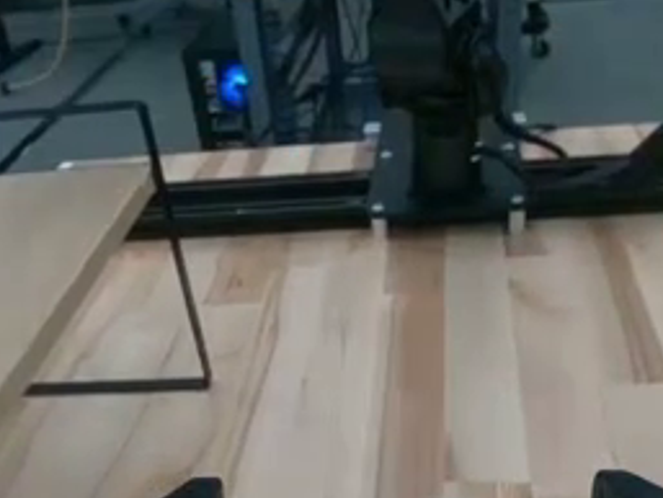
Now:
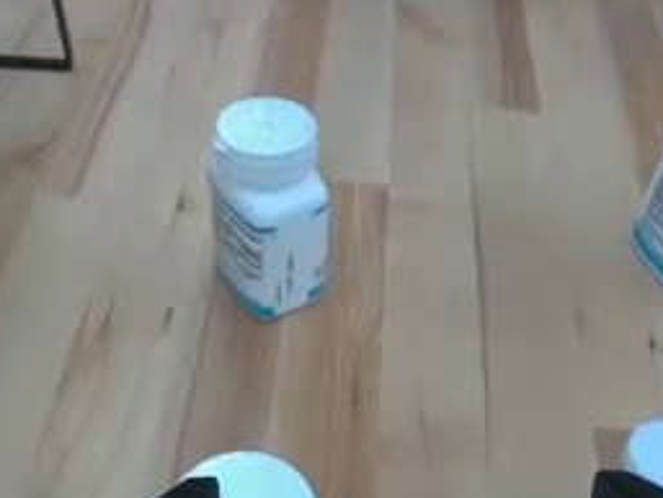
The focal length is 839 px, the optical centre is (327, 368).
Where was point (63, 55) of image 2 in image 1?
[202, 374]
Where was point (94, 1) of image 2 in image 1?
[227, 316]
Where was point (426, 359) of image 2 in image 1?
out of view
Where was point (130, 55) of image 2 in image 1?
[263, 366]
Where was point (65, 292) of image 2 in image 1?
out of view
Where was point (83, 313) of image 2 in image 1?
out of view
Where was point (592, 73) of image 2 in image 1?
out of view
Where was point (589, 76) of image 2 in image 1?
out of view
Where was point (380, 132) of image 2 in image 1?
[514, 422]
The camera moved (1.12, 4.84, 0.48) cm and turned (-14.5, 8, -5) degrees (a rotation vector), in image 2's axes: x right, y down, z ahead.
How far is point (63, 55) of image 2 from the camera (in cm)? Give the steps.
In image 1: (202, 374)
Lens distortion: small
With the camera's turn undone = (202, 374) rotated by (14.5, -8, 5) degrees = (82, 137)
Parallax in y = 137 − 55 = 82 px
Pixels from centre = 137 − 368 = -231 px
Depth = (focal length × move down − pixels from centre × move ahead) ÷ parallax = (839 × 4.84 − (-231) × 0.48) ÷ 82 = (4060.76 − (-110.88)) ÷ 82 = 4171.64 ÷ 82 = 50.9 cm
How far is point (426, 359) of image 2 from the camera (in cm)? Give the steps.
In image 1: out of view, so can't triangulate
Depth by eye ≈ 36.1 cm
